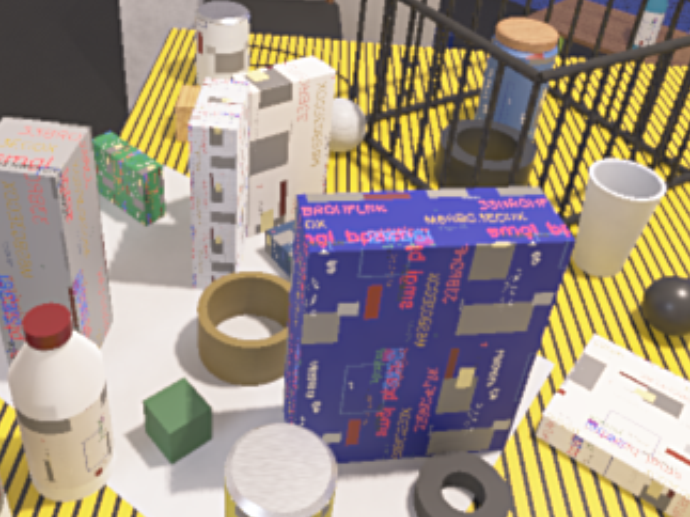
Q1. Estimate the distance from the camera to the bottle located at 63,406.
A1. Roughly 48.8 cm from the viewpoint.

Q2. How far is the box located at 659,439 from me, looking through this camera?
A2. It's roughly 61.6 cm from the lens.

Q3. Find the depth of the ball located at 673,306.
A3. About 70.9 cm from the camera.

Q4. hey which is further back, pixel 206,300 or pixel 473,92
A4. Pixel 473,92 is deeper.

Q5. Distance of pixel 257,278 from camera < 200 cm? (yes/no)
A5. Yes

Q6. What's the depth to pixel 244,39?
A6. That's 99.3 cm.

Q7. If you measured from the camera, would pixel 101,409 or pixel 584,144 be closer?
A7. Pixel 101,409, by the look of it.

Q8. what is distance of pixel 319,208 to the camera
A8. 48.7 cm or so.

